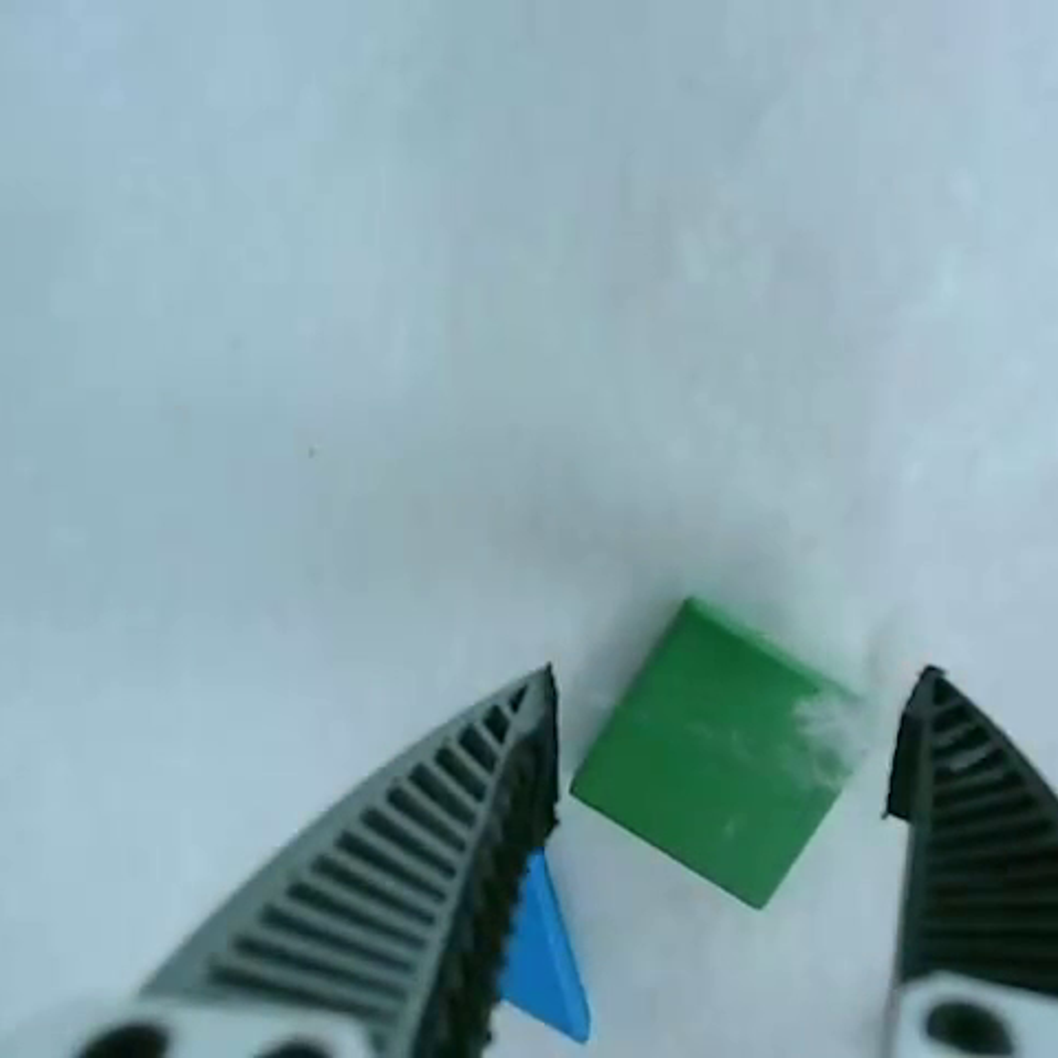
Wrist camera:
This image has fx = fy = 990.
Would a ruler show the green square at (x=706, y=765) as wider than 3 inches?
no

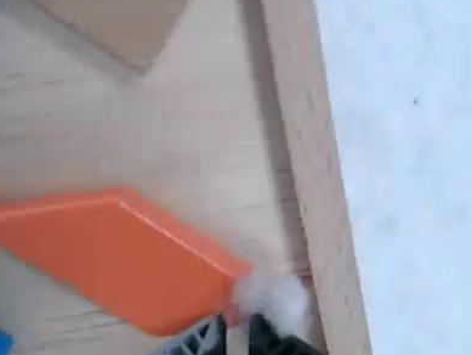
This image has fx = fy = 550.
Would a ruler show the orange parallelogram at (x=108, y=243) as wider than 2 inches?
no

